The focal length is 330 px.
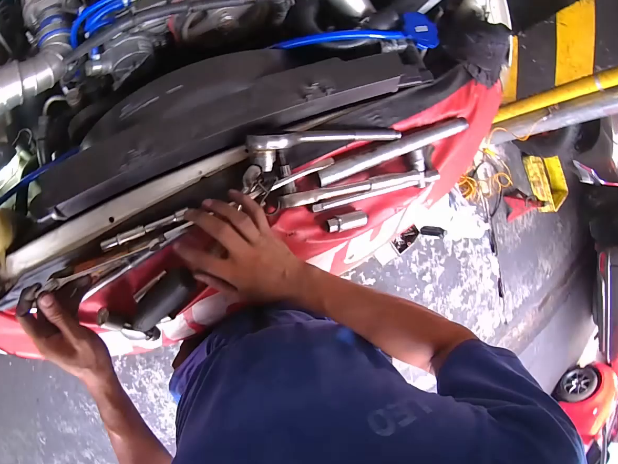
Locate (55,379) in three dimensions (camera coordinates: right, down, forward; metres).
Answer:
(-1.452, 0.894, 1.326)

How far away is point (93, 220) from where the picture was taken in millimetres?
363

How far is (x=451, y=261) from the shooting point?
2.214m

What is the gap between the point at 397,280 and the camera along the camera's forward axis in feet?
6.818

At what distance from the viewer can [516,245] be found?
2553 millimetres

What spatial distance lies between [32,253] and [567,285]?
15.951 ft

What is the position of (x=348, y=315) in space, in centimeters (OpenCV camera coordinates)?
(5.3, 10.7, 41.2)

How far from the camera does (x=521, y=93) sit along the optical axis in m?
1.540

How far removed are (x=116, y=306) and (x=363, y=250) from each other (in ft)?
1.506

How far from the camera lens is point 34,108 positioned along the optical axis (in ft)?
1.509

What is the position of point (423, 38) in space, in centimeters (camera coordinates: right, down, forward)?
(20.0, -31.5, 44.6)

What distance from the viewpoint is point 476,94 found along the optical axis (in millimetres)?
557

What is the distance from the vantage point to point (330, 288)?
0.405 m

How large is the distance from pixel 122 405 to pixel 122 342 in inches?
10.21

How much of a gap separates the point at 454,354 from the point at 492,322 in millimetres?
2707

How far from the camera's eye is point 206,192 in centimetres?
40.6
